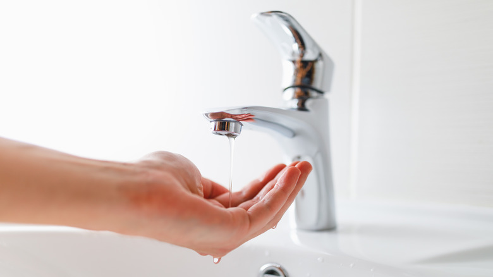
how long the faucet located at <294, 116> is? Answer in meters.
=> 0.184 metres.
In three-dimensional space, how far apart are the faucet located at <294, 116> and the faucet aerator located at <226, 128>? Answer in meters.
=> 0.073 metres.
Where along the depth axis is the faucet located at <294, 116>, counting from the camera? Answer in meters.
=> 0.405 metres.
